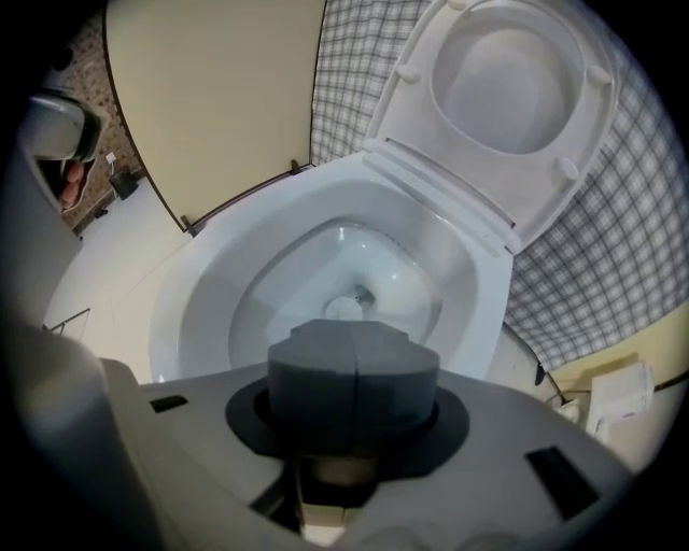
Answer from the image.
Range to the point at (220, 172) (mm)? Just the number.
574
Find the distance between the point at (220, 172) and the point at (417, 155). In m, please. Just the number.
0.834
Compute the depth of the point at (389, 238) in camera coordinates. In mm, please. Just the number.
338
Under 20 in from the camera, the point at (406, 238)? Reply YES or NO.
YES.
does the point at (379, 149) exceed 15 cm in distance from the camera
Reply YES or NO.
YES.
